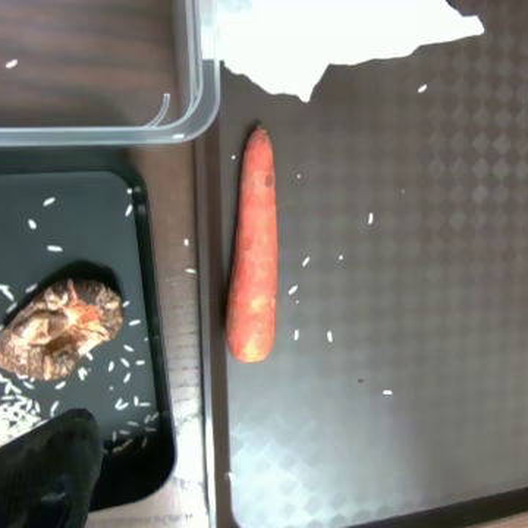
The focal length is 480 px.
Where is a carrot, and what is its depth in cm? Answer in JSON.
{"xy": [250, 321], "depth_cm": 27.6}
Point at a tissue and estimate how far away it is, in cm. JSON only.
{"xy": [285, 37], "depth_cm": 25.8}
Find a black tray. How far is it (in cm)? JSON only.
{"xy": [8, 178], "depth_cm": 24.8}
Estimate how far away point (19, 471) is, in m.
0.072
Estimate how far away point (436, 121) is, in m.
0.321
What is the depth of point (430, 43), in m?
0.313
